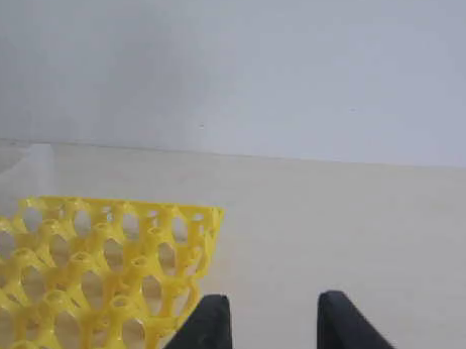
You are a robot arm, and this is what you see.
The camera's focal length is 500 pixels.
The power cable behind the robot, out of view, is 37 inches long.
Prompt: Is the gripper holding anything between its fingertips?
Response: No, there is nothing between the fingertips.

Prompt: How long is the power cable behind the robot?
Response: 37 inches

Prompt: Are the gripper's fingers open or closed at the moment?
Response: They are open, with a gap between them.

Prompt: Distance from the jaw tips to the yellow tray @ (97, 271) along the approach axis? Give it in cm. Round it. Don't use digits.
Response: twenty-five centimetres

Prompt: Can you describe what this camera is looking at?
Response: A pale, mostly bare surface stretches back to a plain light wall, with a yellow, rack-like piece full of holes and raised knobs on the left. A whitish object sits behind it, and two dark gripper fingertips poke in at the bottom.

